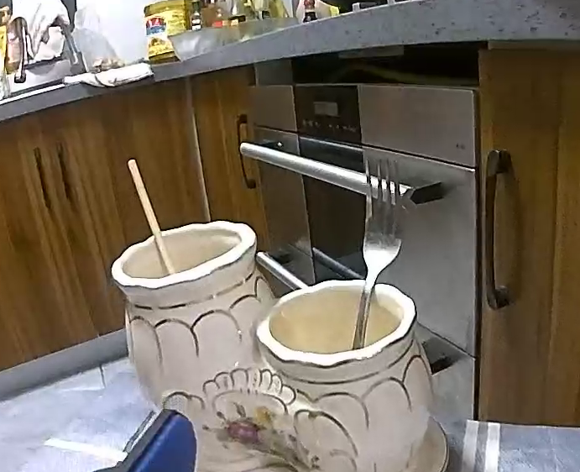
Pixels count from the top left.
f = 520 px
The surface at x=237, y=170 or the surface at x=206, y=7, which one's closer?
=> surface at x=237, y=170
Measure the straight-line distance from the surface at x=206, y=7 to the surface at x=237, y=170. Answer in m. Leave out the unit.
=> 0.804
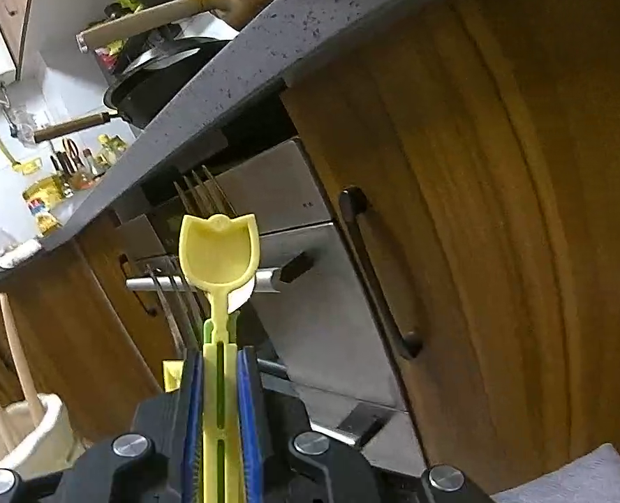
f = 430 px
The surface at x=232, y=437 or the surface at x=474, y=3, which one's closer?
=> surface at x=232, y=437
Measure the straight-line distance from the surface at x=374, y=224 to the surface at x=451, y=363. Answer in m. Leave out the unit.
=> 0.132
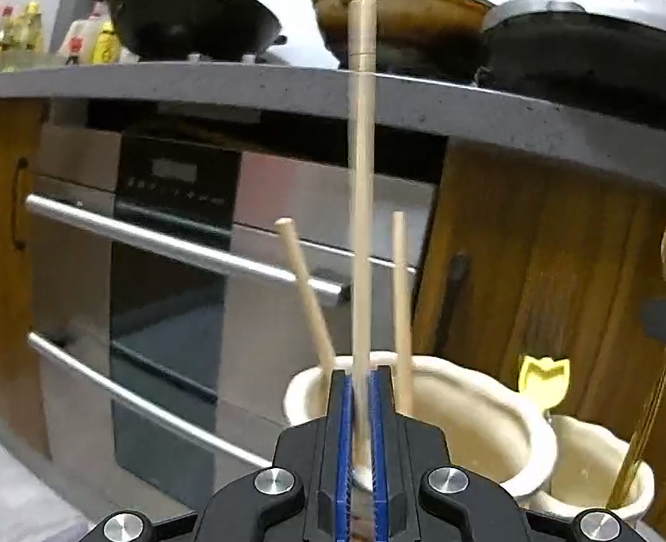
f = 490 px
The surface at x=97, y=459 or the surface at x=202, y=151, which one's closer?
=> surface at x=202, y=151
Measure the straight-line distance from the surface at x=202, y=151 to the surface at x=64, y=236. Answer in m. Leave out the unit.
=> 0.282
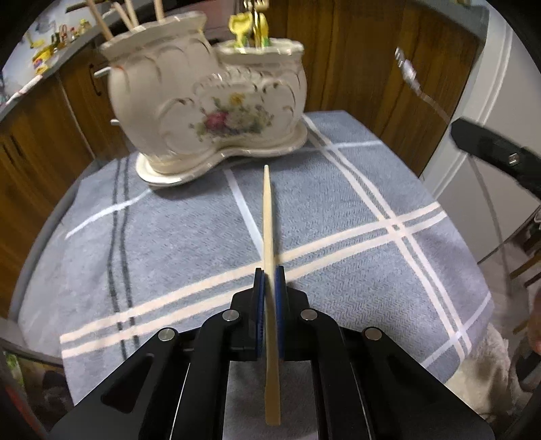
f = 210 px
The surface at x=296, y=366 or the surface at x=250, y=357, which one's closer?
=> surface at x=250, y=357
Measure the straight-line distance from the surface at x=296, y=366 to the surface at x=360, y=308. Answer in m. Leave out the unit.
=> 0.060
